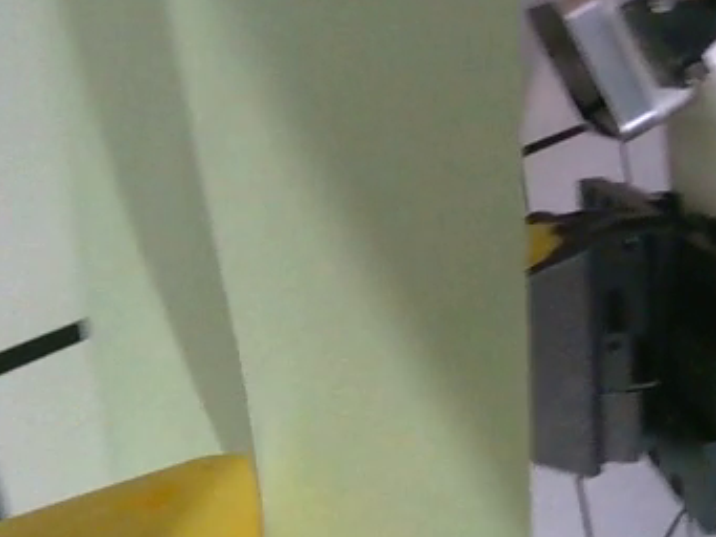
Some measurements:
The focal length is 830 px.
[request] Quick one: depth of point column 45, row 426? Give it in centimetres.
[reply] 16.4 centimetres.
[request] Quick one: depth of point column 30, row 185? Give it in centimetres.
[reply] 16.3 centimetres.
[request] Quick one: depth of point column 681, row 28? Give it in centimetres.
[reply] 18.2 centimetres.
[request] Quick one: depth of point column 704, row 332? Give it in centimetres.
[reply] 18.5 centimetres.
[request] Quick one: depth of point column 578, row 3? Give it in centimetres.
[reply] 18.6 centimetres.
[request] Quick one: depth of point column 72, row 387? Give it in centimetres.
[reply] 16.8 centimetres.
